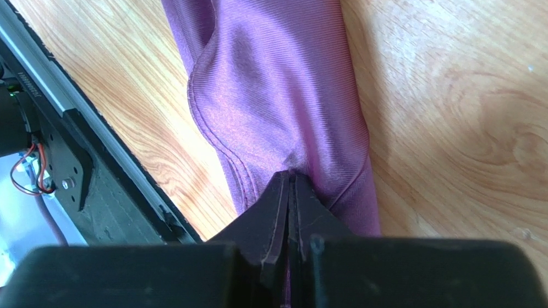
1. What's the range from the camera to the spot at pixel [83, 132]? [inches] Return JSON.
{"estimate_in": 11.6}
2. Is the camera more than 9.3 in away from the spot at pixel [252, 55]? Return JSON.
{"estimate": false}
3. The spot at pixel [174, 128] nearer to the lens than the spot at pixel [122, 238]? Return JSON.
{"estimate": true}
